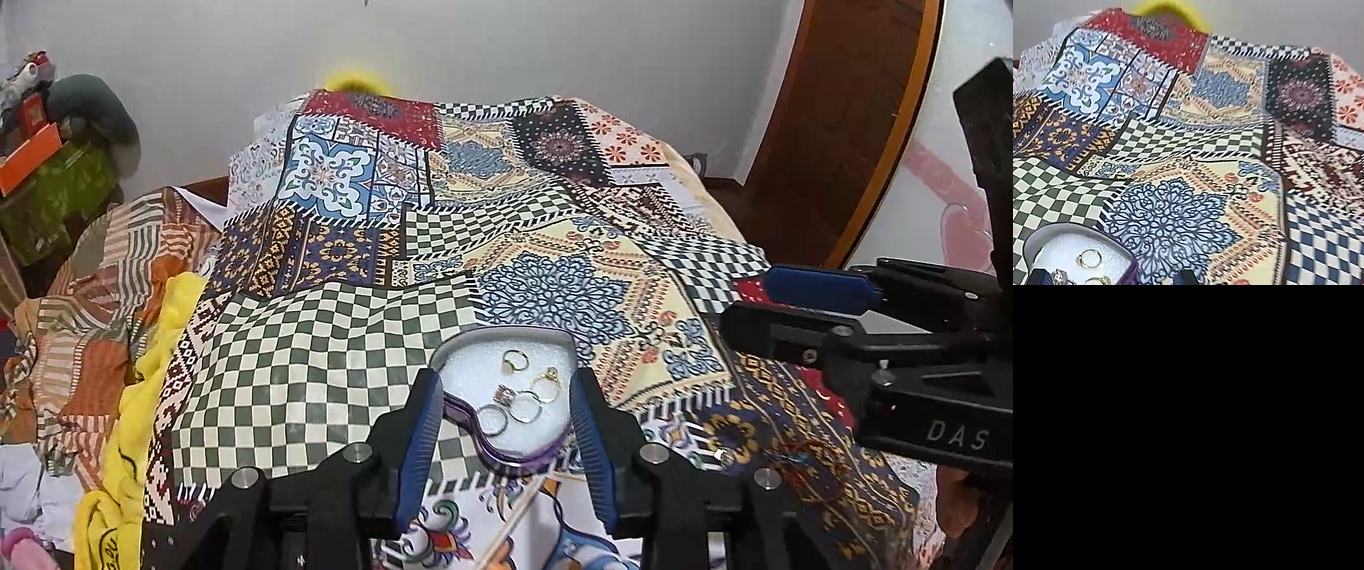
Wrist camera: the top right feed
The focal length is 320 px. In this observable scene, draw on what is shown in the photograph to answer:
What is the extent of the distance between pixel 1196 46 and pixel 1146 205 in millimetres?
489

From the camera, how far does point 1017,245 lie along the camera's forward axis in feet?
0.880

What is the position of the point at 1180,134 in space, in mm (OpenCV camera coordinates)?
(-12, -12, 481)

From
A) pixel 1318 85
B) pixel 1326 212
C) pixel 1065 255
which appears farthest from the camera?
pixel 1318 85

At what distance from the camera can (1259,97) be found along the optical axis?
24.56 inches

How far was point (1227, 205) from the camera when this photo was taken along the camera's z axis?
31.1cm

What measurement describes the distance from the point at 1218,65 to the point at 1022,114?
1.350 ft

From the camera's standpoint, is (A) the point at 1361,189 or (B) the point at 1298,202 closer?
(B) the point at 1298,202

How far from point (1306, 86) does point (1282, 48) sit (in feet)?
0.404

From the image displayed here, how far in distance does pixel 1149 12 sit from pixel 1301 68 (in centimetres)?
85.2

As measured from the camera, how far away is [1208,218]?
0.971 feet

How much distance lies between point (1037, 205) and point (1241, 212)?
0.206 meters

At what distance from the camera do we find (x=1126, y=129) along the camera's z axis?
478 millimetres

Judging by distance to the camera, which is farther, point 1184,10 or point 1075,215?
point 1184,10

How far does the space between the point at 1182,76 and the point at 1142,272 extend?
42.2 centimetres

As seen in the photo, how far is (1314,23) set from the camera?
1.228 metres

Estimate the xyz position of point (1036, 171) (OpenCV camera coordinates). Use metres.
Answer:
(-0.178, 0.032, 0.351)

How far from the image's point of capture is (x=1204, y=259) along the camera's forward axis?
0.857 feet

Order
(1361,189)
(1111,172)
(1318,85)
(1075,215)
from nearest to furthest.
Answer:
(1075,215), (1111,172), (1361,189), (1318,85)

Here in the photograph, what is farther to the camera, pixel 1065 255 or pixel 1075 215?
pixel 1075 215

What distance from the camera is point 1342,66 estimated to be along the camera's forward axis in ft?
2.133

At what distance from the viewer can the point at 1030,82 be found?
0.523m

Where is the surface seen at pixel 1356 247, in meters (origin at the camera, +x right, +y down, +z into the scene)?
(0.173, 0.092, 0.280)
